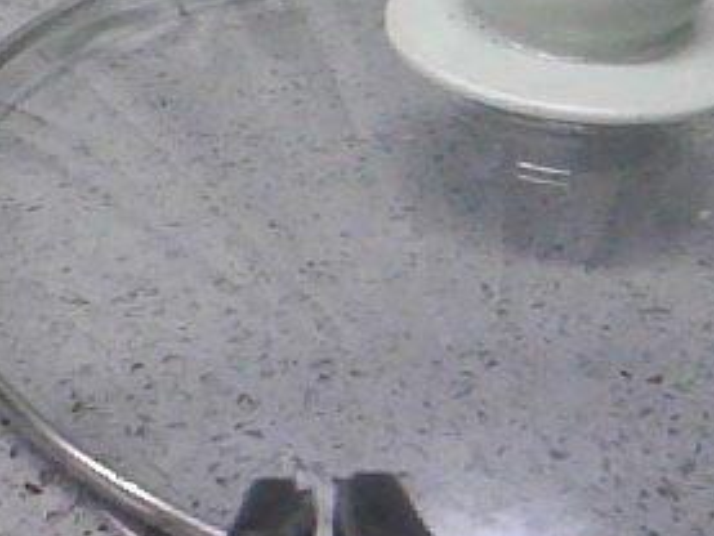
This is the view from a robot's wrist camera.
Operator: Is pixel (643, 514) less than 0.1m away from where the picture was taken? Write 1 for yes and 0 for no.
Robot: 0
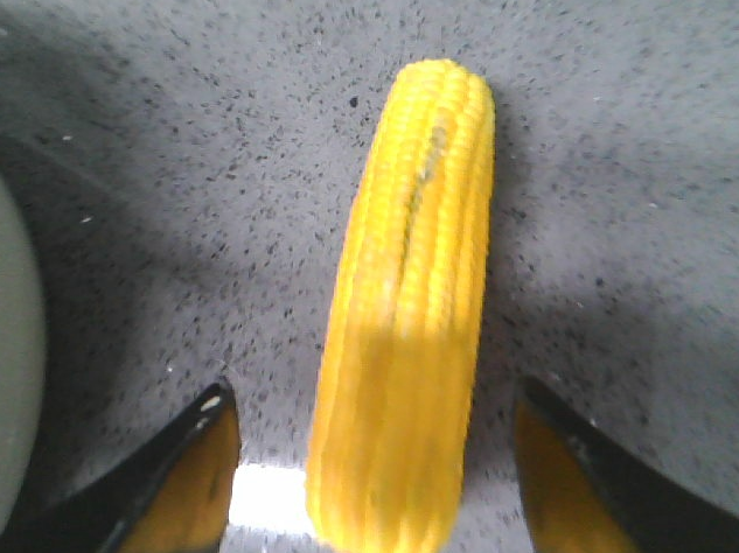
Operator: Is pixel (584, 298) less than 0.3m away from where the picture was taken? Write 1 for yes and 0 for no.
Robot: 1
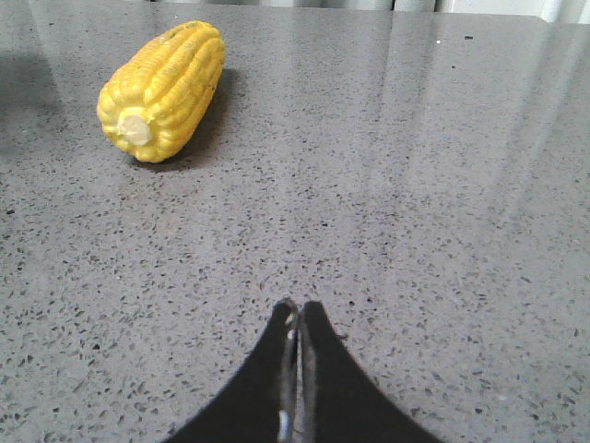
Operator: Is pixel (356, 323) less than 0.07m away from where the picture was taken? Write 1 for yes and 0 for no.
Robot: 0
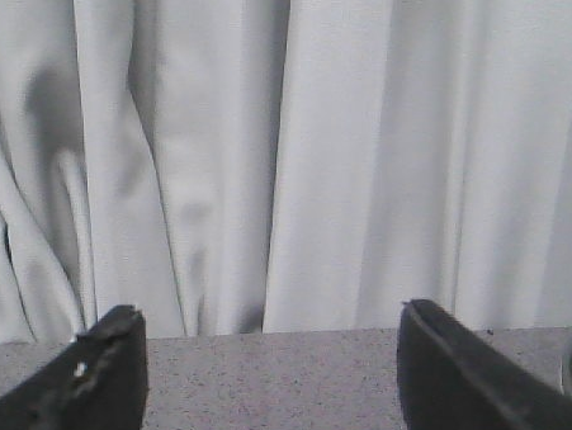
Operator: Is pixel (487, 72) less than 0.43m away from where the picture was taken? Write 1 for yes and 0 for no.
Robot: 0
